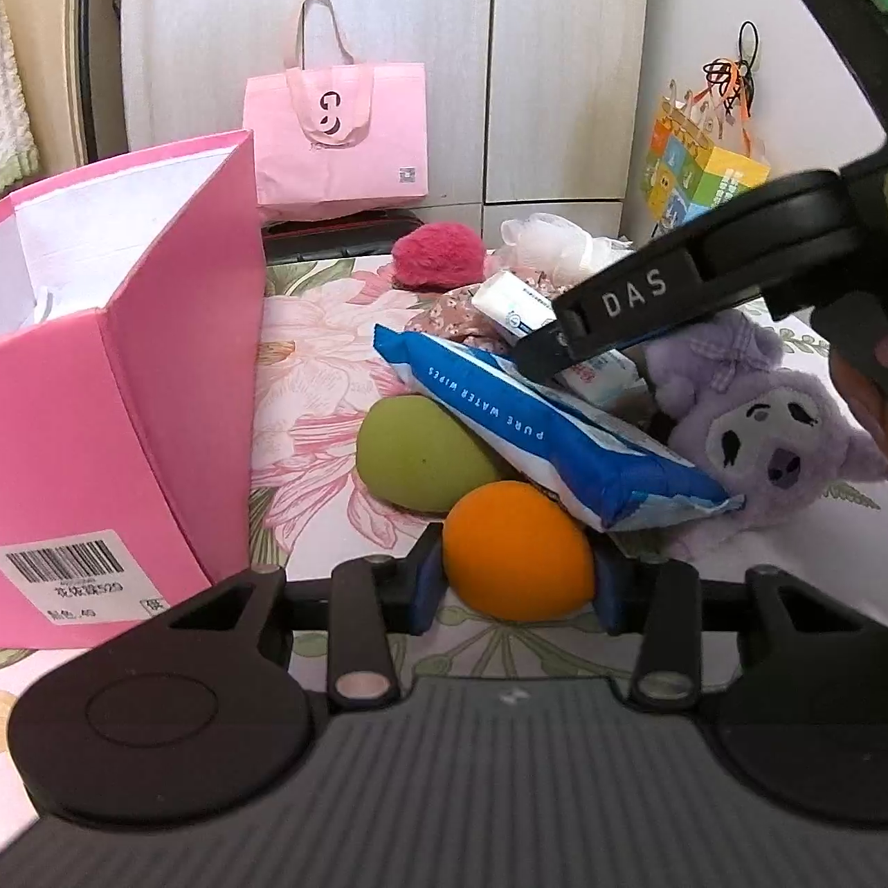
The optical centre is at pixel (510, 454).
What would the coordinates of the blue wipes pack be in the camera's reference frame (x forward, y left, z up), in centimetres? (12.0, -2.4, -1.4)
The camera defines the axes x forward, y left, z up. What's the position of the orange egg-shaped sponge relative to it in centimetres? (12.0, -0.2, -3.5)
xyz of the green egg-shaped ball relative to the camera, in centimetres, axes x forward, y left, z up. (16.6, 3.0, -1.4)
